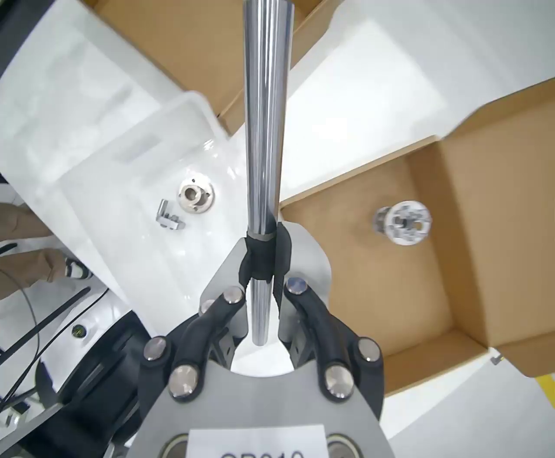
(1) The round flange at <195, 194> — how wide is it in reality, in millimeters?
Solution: 58 millimeters
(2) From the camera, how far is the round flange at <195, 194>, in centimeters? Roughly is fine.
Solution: 33 centimeters
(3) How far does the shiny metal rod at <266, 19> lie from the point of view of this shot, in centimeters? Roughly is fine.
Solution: 6 centimeters
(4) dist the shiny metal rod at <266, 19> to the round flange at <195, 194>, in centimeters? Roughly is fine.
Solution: 29 centimeters
